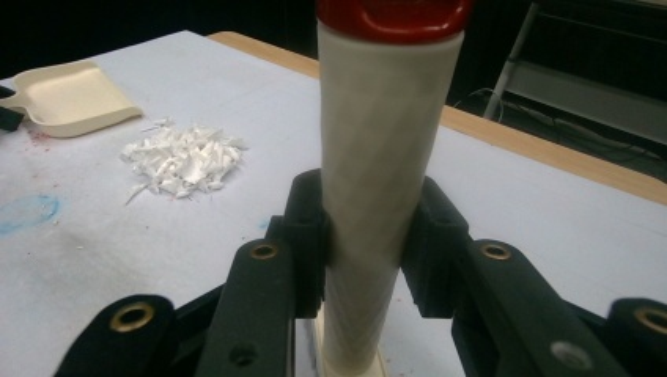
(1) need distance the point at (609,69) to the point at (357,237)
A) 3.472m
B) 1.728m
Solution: B) 1.728m
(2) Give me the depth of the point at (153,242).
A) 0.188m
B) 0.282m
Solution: B) 0.282m
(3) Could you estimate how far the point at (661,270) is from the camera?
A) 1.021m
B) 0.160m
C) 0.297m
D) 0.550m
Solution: C) 0.297m
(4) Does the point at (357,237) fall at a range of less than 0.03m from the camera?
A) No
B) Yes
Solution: A) No
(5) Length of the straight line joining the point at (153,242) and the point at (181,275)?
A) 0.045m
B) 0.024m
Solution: A) 0.045m
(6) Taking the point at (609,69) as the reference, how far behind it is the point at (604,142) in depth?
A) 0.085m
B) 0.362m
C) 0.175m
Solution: B) 0.362m
